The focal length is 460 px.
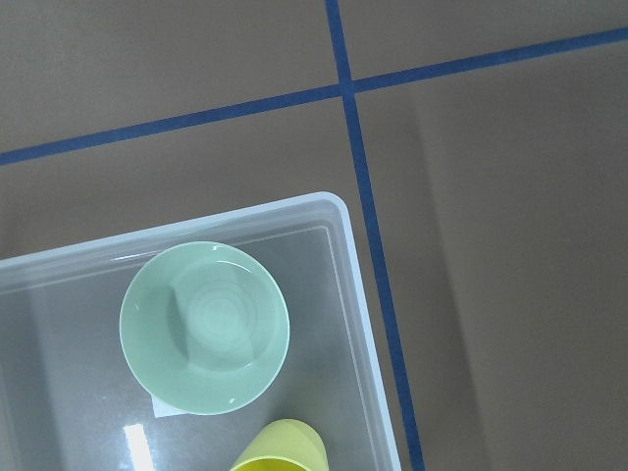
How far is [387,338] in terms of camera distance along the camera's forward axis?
0.352 m

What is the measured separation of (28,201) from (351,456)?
328 millimetres

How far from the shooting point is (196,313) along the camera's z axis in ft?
1.174

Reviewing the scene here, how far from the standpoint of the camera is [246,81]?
14.16 inches

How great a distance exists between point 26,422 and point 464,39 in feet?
1.512

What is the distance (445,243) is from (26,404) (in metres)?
0.359

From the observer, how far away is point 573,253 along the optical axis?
34.6 centimetres

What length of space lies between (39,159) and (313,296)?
9.75 inches

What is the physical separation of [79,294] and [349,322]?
21.6 centimetres

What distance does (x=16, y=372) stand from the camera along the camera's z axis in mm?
368

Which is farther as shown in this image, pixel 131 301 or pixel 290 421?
pixel 290 421

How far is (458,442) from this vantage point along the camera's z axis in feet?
1.147

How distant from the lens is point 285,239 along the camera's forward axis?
35.7 cm

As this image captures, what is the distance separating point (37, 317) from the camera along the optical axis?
36.7cm

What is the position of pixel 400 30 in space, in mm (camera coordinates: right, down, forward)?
(67, -161, 353)

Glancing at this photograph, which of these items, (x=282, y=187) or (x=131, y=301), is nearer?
(x=131, y=301)

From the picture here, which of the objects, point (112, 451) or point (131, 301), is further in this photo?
point (112, 451)

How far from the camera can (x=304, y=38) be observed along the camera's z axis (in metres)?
0.357

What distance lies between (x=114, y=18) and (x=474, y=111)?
0.295 m

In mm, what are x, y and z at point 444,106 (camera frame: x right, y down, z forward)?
(100, -101, 351)

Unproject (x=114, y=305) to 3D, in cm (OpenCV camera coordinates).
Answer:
(-16.0, 5.4, 36.4)
